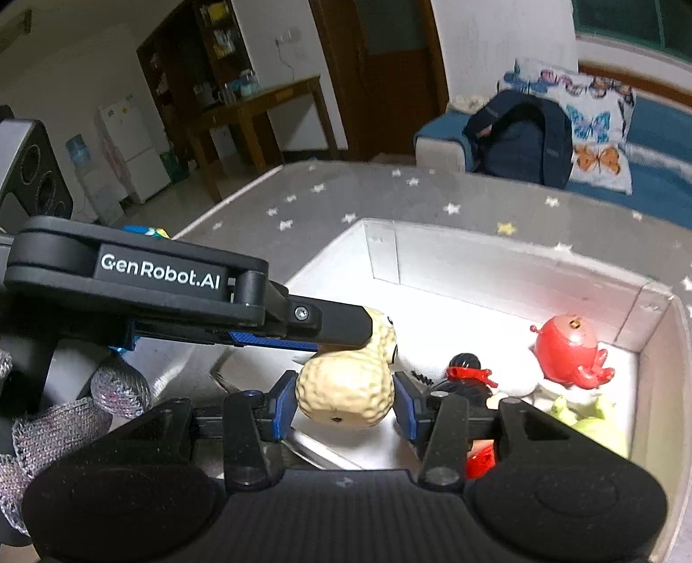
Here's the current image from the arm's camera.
The peanut toy @ (349, 383) — depth? A rough figure will do. 12 cm
How far away does the green toy @ (605, 433) sit from the point where this was shot? A rough figure will do. 12 cm
How far is the spot at pixel (300, 108) to the green toy @ (605, 433)? A rough figure will do. 281 cm
please estimate depth for the spot at pixel (484, 376)
A rough figure will do. 17 cm
How far into the scene is the red octopus @ (572, 349), counting from the camera? A rough figure will do. 17 cm
camera to the spot at pixel (400, 552) distance pls
A rough figure will do. 4 cm
Estimate the distance from the camera to the spot at pixel (140, 143). A rough figure will do. 341 cm
What's the front-to-back distance from the spot at pixel (300, 108) to the spot at pixel (163, 50), relative to the camera? A rough figure will do. 52 cm
